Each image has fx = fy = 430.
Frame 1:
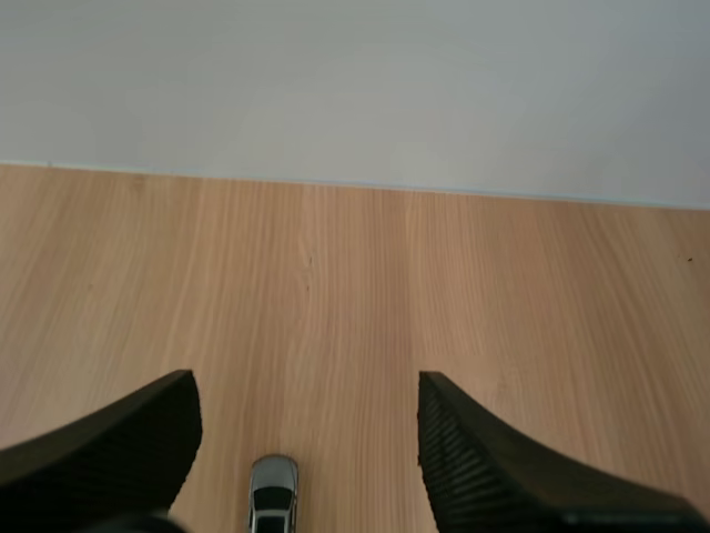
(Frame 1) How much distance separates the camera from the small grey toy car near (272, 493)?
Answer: The range from the camera to the small grey toy car near (272, 493) is 22.7 cm.
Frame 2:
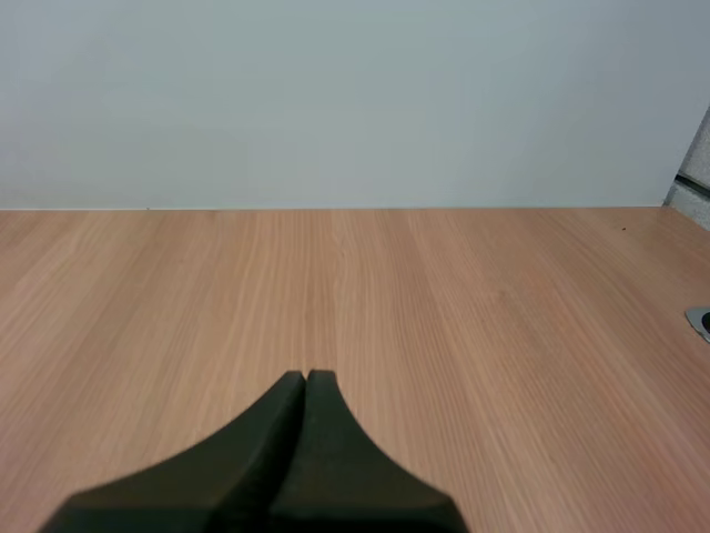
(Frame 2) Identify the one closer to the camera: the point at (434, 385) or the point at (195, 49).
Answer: Looking at the point at (434, 385) and the point at (195, 49), what sits nearer the lens is the point at (434, 385).
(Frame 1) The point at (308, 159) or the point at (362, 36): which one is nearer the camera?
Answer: From the camera's viewpoint, the closer of the point at (308, 159) and the point at (362, 36) is the point at (362, 36).
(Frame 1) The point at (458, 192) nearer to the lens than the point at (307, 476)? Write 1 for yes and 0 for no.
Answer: 0
